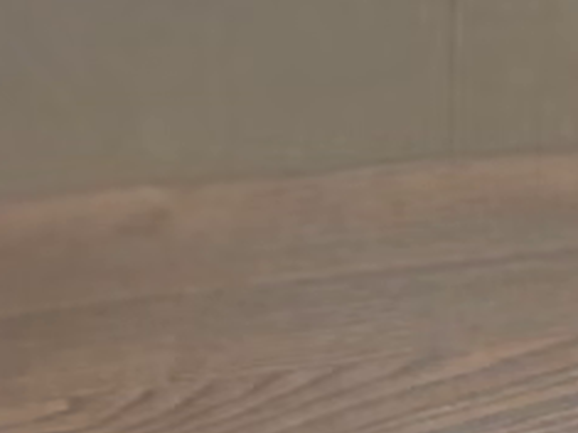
depth to the spot at <229, 429> ... 369 mm
the spot at <6, 114> → the spot at <434, 296> length ... 344 mm
the spot at <1, 328> distance from viewpoint ... 468 mm
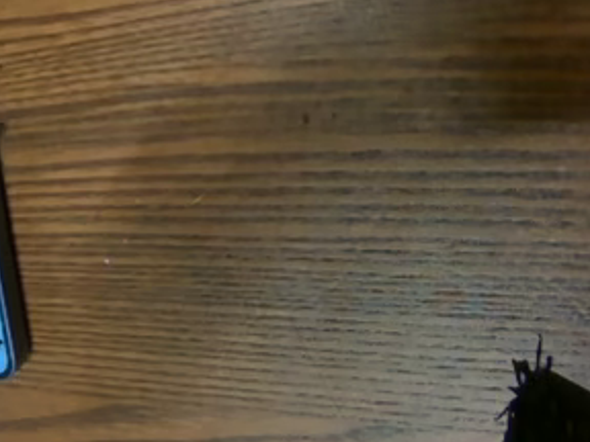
depth to the spot at <410, 19> ... 137 mm
the spot at <410, 19> → the spot at <265, 37> length ... 31 mm
the spot at <283, 25> distance from viewpoint ... 142 mm
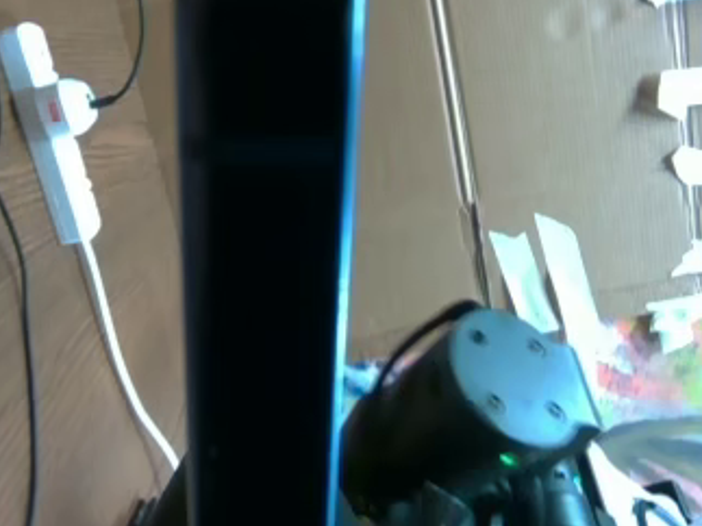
depth to the spot at <592, 124> ... 1018 mm
the spot at <498, 203> → the spot at <390, 294> length ... 208 mm
the spot at <594, 79> distance from viewpoint ... 999 mm
